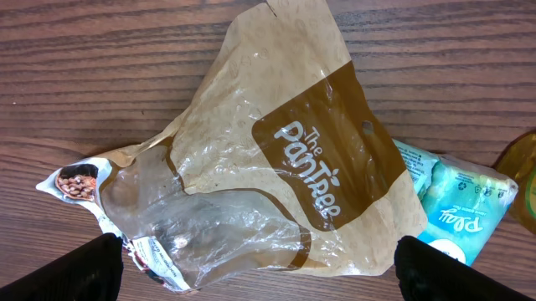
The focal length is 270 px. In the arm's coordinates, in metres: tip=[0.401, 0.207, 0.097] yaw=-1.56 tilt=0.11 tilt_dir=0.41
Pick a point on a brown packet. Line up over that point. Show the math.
Brown packet: at (266, 186)
Going straight down, the gripper lands at: (269, 188)
Error right in the picture ≈ -0.002 m
Error up in the picture ≈ 0.000 m
Picture right, in the arm's axes = (cos(yaw), sin(yaw)) = (cos(-1.56), sin(-1.56)) = (0.011, -1.000)
Picture up, in the arm's axes = (-sin(yaw), cos(yaw)) = (1.000, 0.011)
Move = error right · picture right + error up · picture up = -0.002 · (0.011, -1.000) + 0.000 · (1.000, 0.011) = (0.000, 0.002) m
Goal = tip + move = (0.401, 0.207) + (0.000, 0.002) = (0.401, 0.209) m
Length of the move = √(0.000² + 0.002²) = 0.002 m
Lined up before moving (within 0.02 m)? 0.002 < 0.02, so yes
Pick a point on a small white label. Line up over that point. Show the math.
Small white label: at (152, 253)
Going straight down, the gripper lands at: (269, 188)
Error right in the picture ≈ -0.083 m
Error up in the picture ≈ -0.066 m
Picture right, in the arm's axes = (cos(yaw), sin(yaw)) = (cos(-1.56), sin(-1.56)) = (0.011, -1.000)
Picture up, in the arm's axes = (-sin(yaw), cos(yaw)) = (1.000, 0.011)
Move = error right · picture right + error up · picture up = -0.083 · (0.011, -1.000) + (-0.066) · (1.000, 0.011) = (-0.067, 0.082) m
Goal = tip + move = (0.401, 0.207) + (-0.067, 0.082) = (0.334, 0.289) m
Length of the move = √((-0.067)² + 0.082²) = 0.106 m
Lined up before moving (within 0.02 m)? 0.106 ≥ 0.02, so no
